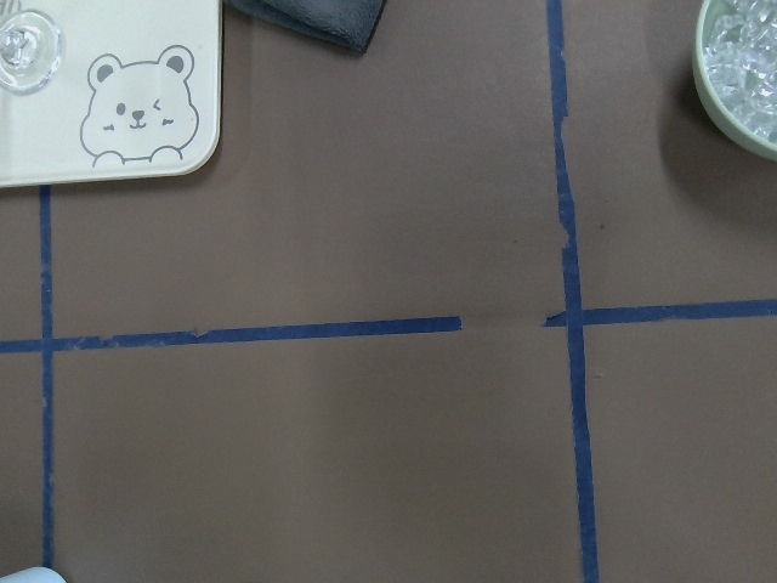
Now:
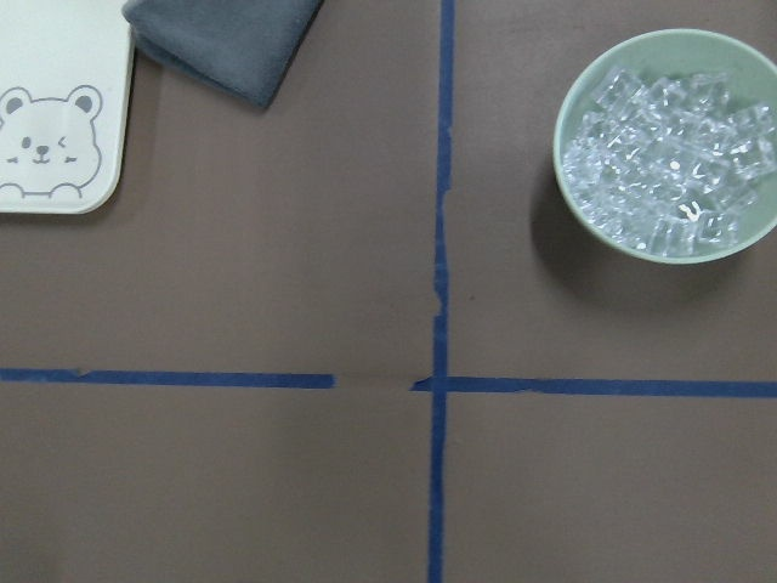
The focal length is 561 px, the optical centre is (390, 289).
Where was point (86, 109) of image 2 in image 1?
[178, 70]
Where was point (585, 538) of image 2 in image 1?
[744, 465]
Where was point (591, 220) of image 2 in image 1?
[741, 127]
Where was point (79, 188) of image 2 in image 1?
[179, 150]
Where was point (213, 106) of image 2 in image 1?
[309, 53]
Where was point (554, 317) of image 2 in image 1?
[693, 239]
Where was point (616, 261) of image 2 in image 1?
[756, 175]
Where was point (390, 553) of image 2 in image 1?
[534, 493]
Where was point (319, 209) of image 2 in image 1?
[430, 149]
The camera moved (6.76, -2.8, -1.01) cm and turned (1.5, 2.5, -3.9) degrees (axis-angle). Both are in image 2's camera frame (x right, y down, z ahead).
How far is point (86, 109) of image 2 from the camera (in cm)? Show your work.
Match in image 1: (178, 70)
Lens distortion: small
Corrected for the turn = (178, 70) rotated by (-1.5, -2.5, 3.9) degrees = (167, 68)
Shift in x = 167 - 86 = 81 px
Pixels from centre = 167 - 390 = -223 px
Depth = (focal length * move right - pixels from centre * move ahead) / shift = (561 * 6.76 - (-223) * (-1.01)) / 81 = (3792.36 - 225.23) / 81 = 3567.13 / 81 = 44.0 cm
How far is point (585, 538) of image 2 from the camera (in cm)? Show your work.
Match in image 1: (744, 465)
Lens distortion: small
Corrected for the turn = (744, 465) rotated by (-1.5, -2.5, 3.9) degrees = (701, 499)
Shift in x = 701 - 585 = 116 px
Pixels from centre = 701 - 390 = 311 px
Depth = (focal length * move right - pixels from centre * move ahead) / shift = (561 * 6.76 - 311 * (-1.01)) / 116 = (3792.36 - (-314.11)) / 116 = 4106.47 / 116 = 35.4 cm
